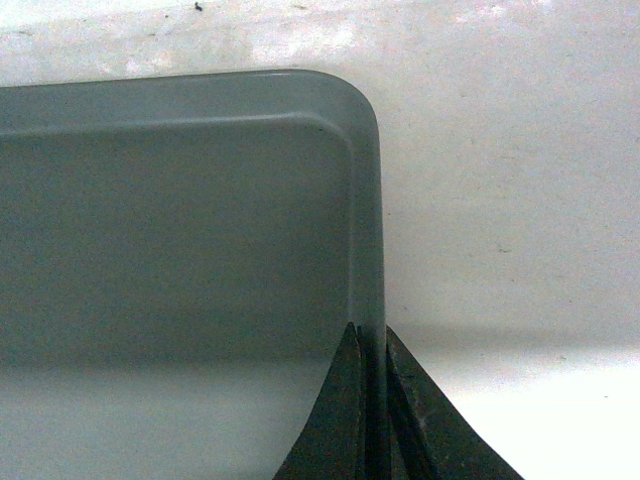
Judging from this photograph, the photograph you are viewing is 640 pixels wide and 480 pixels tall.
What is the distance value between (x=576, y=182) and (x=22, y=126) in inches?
8.25

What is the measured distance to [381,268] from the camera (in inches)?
4.33

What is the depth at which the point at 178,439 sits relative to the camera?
0.10 meters

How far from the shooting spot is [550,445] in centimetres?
9.4

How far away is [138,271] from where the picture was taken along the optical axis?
0.13 m

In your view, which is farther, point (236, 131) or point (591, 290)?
point (236, 131)

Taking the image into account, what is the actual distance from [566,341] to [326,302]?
0.07m

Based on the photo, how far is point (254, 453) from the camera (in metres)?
0.09

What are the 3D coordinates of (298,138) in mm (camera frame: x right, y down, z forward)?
(-8, -40, 160)

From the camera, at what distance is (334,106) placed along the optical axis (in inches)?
5.83

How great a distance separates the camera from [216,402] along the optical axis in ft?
0.33

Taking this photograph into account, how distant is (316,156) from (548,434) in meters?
0.12

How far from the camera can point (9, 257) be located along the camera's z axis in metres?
0.14

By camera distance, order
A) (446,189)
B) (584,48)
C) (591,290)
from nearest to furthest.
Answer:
(591,290) → (446,189) → (584,48)

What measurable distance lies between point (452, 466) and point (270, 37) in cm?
20.7

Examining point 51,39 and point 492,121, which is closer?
point 492,121

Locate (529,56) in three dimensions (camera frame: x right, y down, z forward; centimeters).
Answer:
(9.3, -8.1, 17.7)

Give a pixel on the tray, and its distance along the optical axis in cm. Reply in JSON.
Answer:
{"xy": [179, 221], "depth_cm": 14.4}
